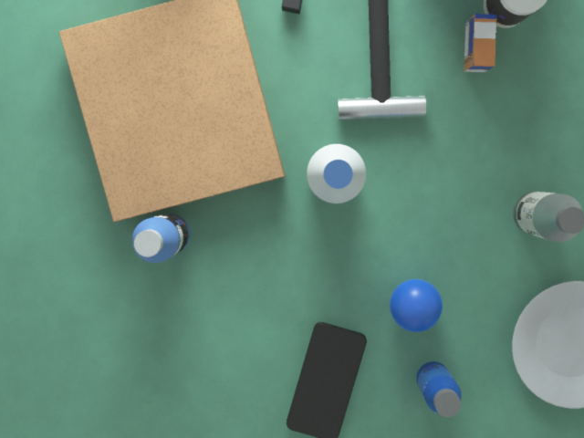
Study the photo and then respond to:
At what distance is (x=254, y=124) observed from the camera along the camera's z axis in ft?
2.92

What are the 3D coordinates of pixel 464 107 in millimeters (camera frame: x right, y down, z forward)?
(224, -145, 922)

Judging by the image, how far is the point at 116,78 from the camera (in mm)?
892

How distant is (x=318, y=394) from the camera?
3.101 feet

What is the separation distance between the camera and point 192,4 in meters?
0.88

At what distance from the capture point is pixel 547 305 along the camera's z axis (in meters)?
0.92

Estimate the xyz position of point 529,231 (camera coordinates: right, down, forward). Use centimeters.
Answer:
(29.5, 1.5, 88.2)

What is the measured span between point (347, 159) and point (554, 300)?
1.204 feet

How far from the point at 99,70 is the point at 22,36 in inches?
5.05

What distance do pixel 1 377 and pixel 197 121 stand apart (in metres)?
0.43

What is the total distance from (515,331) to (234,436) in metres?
0.39

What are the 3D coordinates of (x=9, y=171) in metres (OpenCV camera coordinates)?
(-0.364, -0.062, 0.948)

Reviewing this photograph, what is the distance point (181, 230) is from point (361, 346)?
278mm

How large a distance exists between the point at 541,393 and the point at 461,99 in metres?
0.40

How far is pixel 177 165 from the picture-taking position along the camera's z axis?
89.6cm

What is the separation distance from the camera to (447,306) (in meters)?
0.94

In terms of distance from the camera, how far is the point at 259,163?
0.89m

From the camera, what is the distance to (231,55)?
2.905ft
